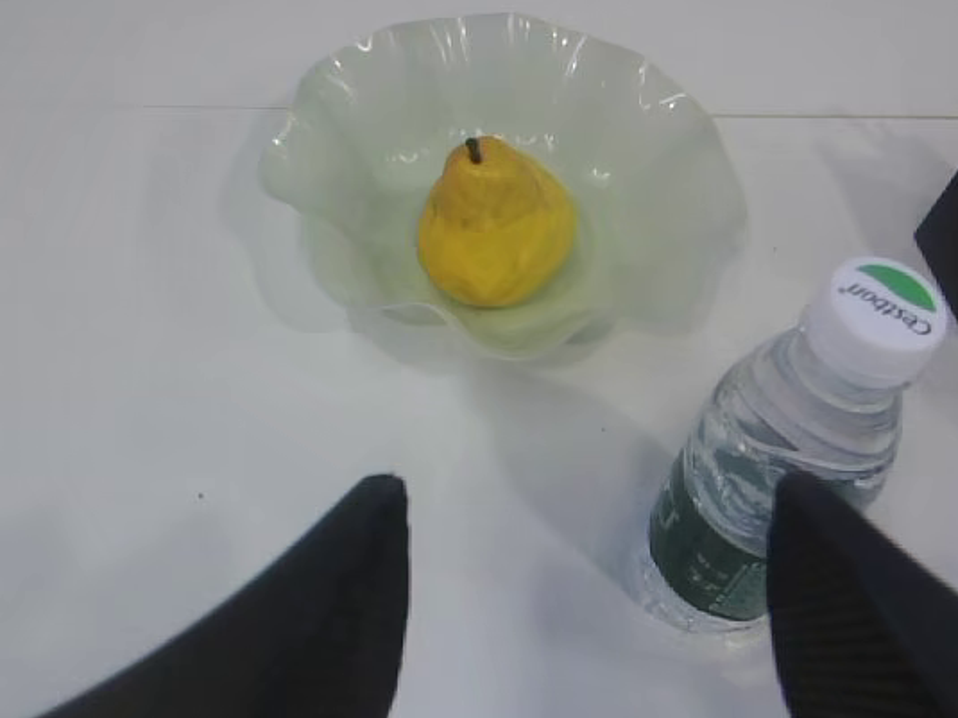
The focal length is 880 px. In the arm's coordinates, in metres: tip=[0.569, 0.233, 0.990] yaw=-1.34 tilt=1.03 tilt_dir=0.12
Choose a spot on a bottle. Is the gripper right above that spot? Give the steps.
Bottle: at (810, 403)
Going straight down, the gripper lands: below the picture
Offset right in the picture ≈ 0.076 m
Offset up in the picture ≈ 0.080 m
Picture right, in the arm's axes = (cos(yaw), sin(yaw)) = (cos(-1.34), sin(-1.34)) = (0.229, -0.973)
Picture up, in the arm's axes = (-sin(yaw), cos(yaw)) = (0.973, 0.229)
Move = offset right × picture right + offset up × picture up = 0.076 × (0.229, -0.973) + 0.080 × (0.973, 0.229) = (0.095, -0.056) m
Goal = tip + move = (0.569, 0.233) + (0.095, -0.056) = (0.664, 0.177) m
Distance to move = √(0.095² + (-0.056)²) = 0.110 m
Lined up (within 0.02 m)? 0.110 ≥ 0.02, so no
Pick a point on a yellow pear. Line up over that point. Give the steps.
Yellow pear: at (498, 217)
Going straight down, the gripper lands: below the picture
Offset right in the picture ≈ -0.008 m
Offset up in the picture ≈ 0.208 m
Picture right, in the arm's axes = (cos(yaw), sin(yaw)) = (cos(-1.34), sin(-1.34)) = (0.229, -0.973)
Picture up, in the arm's axes = (-sin(yaw), cos(yaw)) = (0.973, 0.229)
Move = offset right × picture right + offset up × picture up = -0.008 × (0.229, -0.973) + 0.208 × (0.973, 0.229) = (0.201, 0.055) m
Goal = tip + move = (0.569, 0.233) + (0.201, 0.055) = (0.770, 0.288) m
Distance to move = √(0.201² + 0.055²) = 0.208 m
Lined up before the move (within 0.02 m)? 0.208 ≥ 0.02, so no
